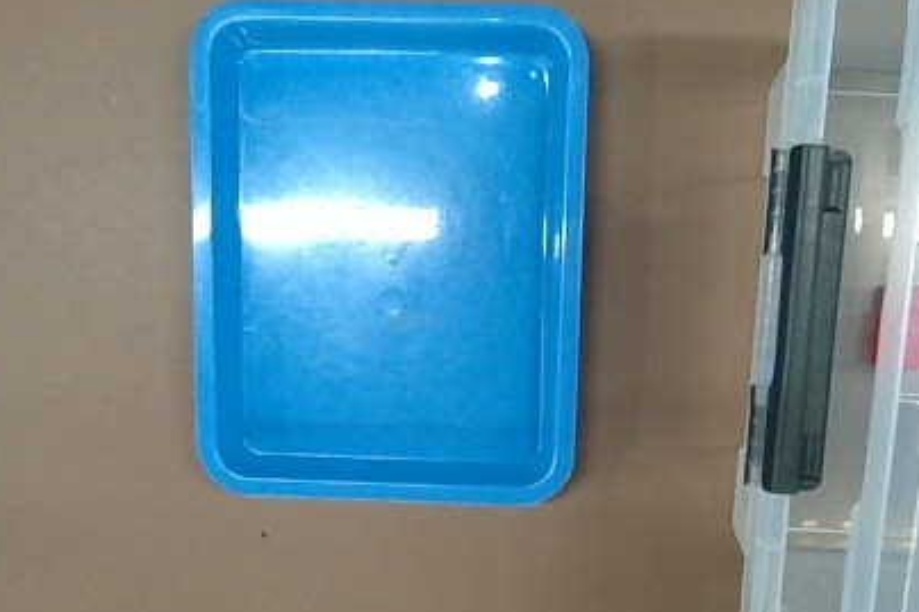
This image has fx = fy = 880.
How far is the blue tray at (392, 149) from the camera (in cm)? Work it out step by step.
Physical size: about 32.8 cm
Edges: (381, 496), (391, 2)
Size in pixels = sqrt((391 - 381)^2 + (496 - 2)^2) = 494 px
Depth = focal length * physical size / size in pixels = 880 * 32.8 / 494 = 58.4 cm
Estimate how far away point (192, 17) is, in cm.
60.2
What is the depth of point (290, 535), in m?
0.65
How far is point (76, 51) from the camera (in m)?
0.61
